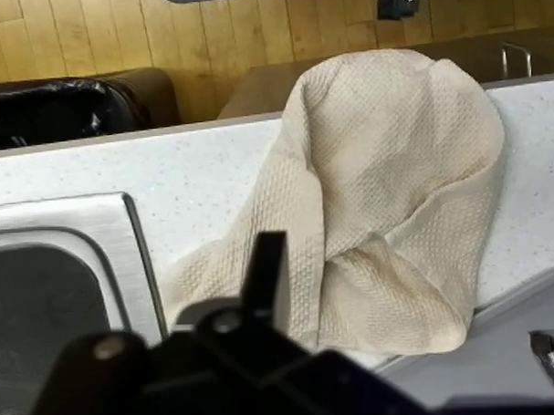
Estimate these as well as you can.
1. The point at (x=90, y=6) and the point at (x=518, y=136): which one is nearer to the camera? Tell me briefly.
The point at (x=518, y=136) is the nearer one.
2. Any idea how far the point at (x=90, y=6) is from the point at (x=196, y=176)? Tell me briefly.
That's roughly 0.93 metres.
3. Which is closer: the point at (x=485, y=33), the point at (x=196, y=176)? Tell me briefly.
The point at (x=196, y=176) is nearer.
